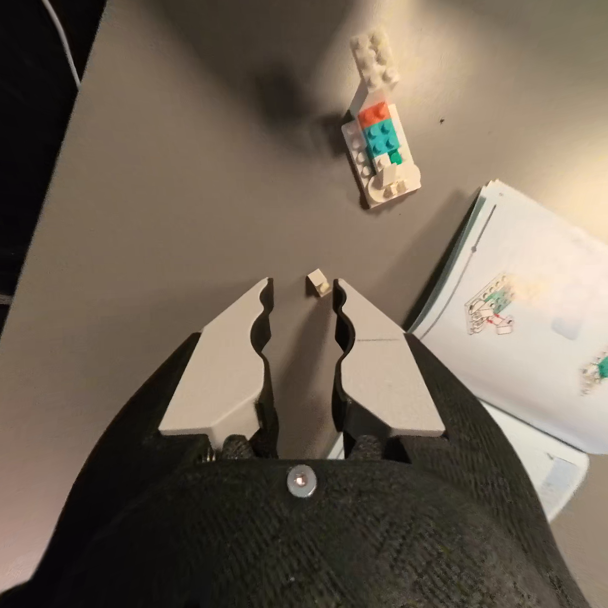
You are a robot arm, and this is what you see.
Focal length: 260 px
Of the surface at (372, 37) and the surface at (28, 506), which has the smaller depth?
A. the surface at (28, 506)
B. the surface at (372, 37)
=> B
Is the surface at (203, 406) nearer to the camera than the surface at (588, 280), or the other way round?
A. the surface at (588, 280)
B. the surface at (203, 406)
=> B
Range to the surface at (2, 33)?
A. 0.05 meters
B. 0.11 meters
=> B
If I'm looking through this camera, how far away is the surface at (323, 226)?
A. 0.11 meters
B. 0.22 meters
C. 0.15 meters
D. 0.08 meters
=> C
